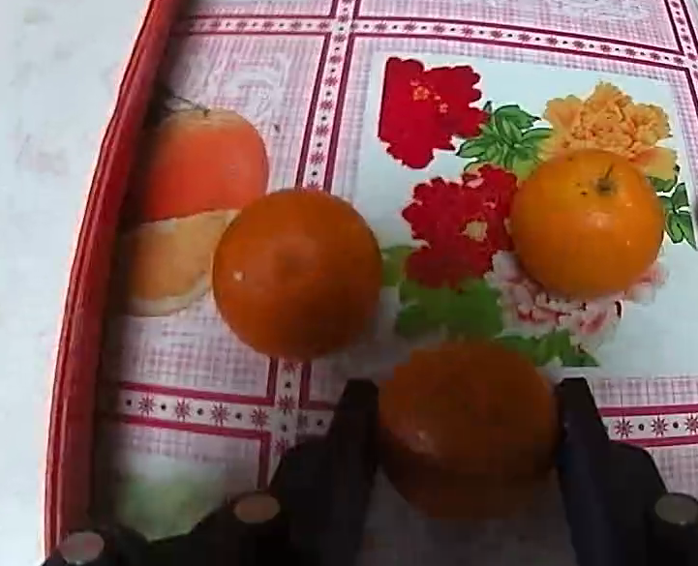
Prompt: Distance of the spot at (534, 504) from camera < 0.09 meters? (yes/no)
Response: No

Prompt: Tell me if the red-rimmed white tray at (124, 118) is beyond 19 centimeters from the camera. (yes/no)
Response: No

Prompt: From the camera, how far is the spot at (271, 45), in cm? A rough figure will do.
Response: Estimated at 18 centimeters.

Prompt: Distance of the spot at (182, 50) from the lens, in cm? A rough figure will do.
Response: About 18 centimeters.

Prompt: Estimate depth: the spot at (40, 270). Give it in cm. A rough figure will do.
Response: Roughly 15 centimeters from the viewpoint.

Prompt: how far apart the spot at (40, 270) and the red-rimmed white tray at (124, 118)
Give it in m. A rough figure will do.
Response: They're about 0.05 meters apart.

